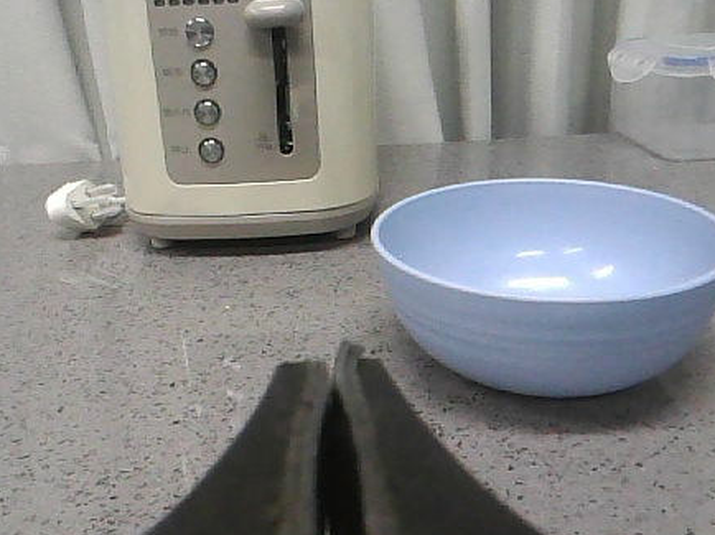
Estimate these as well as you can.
1. Determine the distance from the cream toaster @ <236, 66> to pixel <677, 433>.
approx. 26.5 centimetres
2. Distance, pixel <628, 27> to pixel <88, 40>?
approx. 45.3 centimetres
3. Which is closer: pixel <102, 497>, the cream toaster @ <236, 66>?
pixel <102, 497>
4. Distance of pixel <249, 349> from the lens?
approx. 35.3 centimetres
5. Camera distance of pixel <88, 40>?
approx. 64.5 centimetres
6. How much further from the lens than pixel <422, 185> is pixel <628, 27>?
approx. 11.5 centimetres
